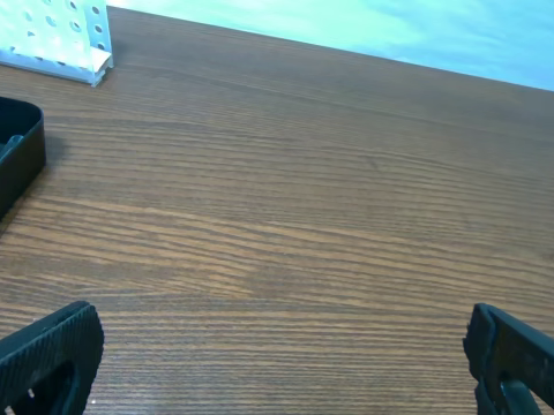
1. by how far is the rack near x=19, y=35 above or below the gripper axis in the wrist cam image
0.051m up
2. Compared with the jaws, is the rack near x=19, y=35 on the left or the right?
left
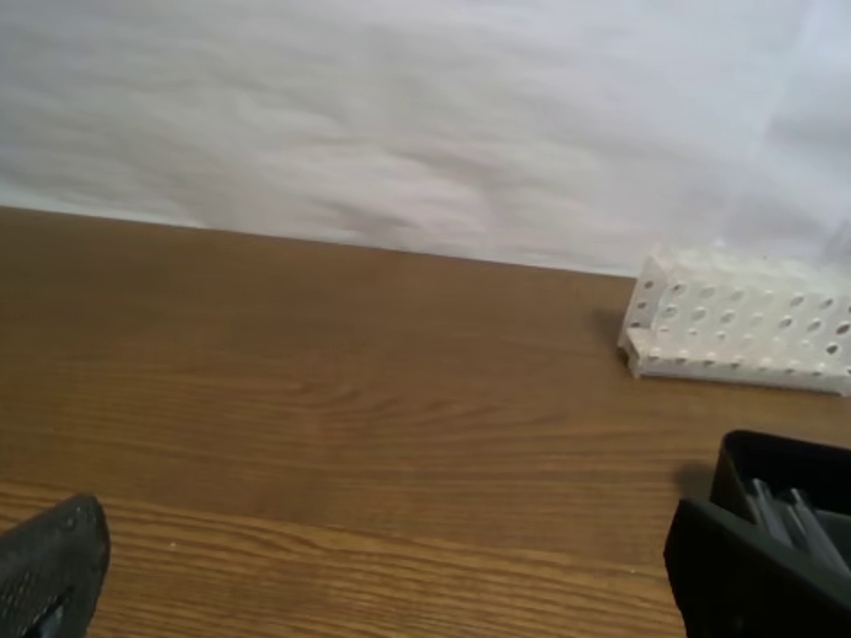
3. Compared with the jaws, is the rack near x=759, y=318 on the left or the right?
right
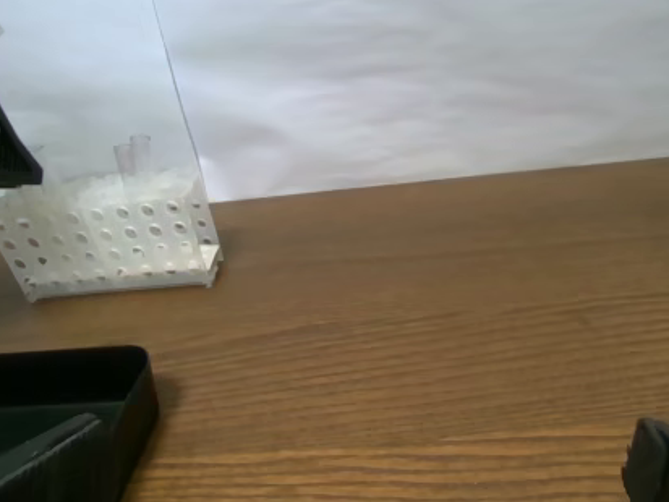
4. Compared with the jaws, is the rack near x=104, y=238 on the left or the right?
left
